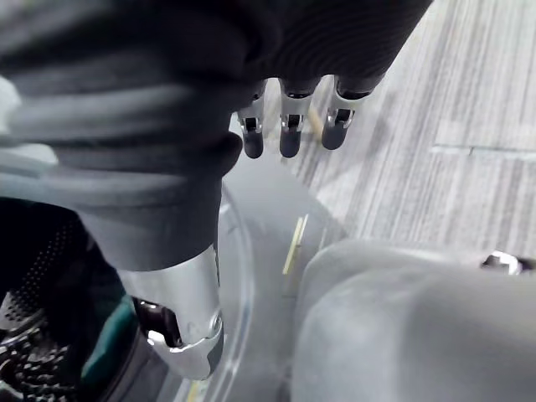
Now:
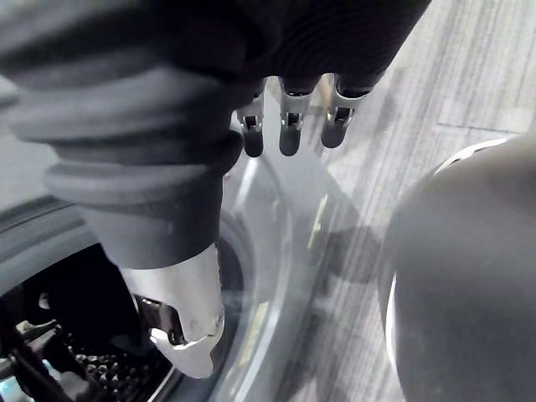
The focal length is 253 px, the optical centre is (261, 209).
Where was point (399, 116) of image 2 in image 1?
[392, 139]
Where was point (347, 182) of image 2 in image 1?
[339, 208]
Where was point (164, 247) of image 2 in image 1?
on the gripper
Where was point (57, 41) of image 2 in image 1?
on the gripper
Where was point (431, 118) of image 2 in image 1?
[427, 140]
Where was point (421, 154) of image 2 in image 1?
[418, 176]
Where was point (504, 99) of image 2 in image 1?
[506, 116]
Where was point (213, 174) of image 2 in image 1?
on the gripper
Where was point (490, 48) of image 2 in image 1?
[485, 68]
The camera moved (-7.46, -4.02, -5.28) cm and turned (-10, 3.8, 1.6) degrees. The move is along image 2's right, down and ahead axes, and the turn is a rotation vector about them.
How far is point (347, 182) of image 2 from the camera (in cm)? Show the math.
Match in image 1: (339, 208)
Lens distortion: small
Corrected for the turn = (339, 208) rotated by (10, -3.8, -1.6) degrees = (321, 162)
Shift in x = 321 − 347 = -26 px
Pixels from centre = 321 − 261 = 60 px
Depth = (focal length × move right − pixels from centre × move ahead) / shift = (253 × (-7.46) − 60 × (-5.28)) / (-26) = (-1887.38 − (-316.8)) / (-26) = -1570.58 / (-26) = 60.4 cm
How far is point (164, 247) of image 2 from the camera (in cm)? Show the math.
Match in image 1: it moves with the camera, so can't triangulate
Estimated depth ≈ 5.9 cm
